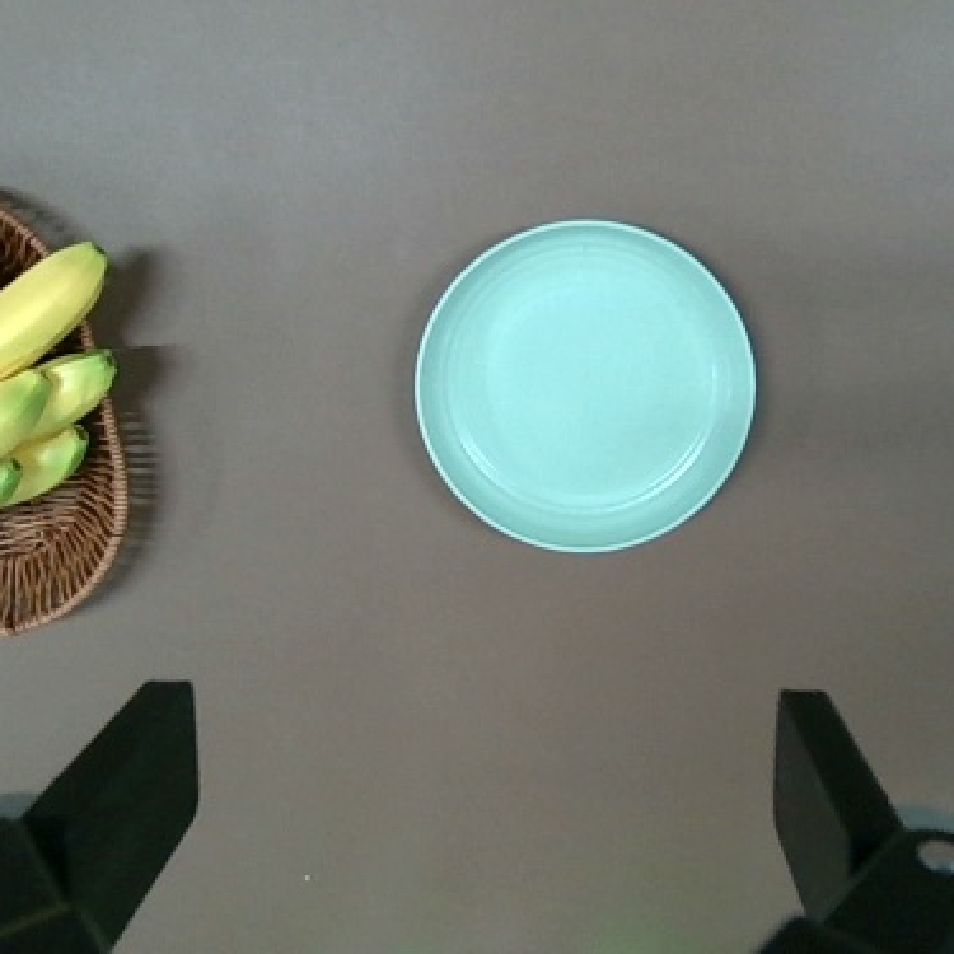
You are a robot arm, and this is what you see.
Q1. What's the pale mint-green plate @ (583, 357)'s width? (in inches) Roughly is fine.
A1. About 8in across.

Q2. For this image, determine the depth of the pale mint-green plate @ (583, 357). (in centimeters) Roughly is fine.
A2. 60cm or so.

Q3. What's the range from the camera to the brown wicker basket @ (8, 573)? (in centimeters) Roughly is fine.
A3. It's roughly 61cm from the lens.

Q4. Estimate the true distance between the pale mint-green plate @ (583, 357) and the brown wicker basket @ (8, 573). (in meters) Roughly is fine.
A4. I'd say 0.38m.

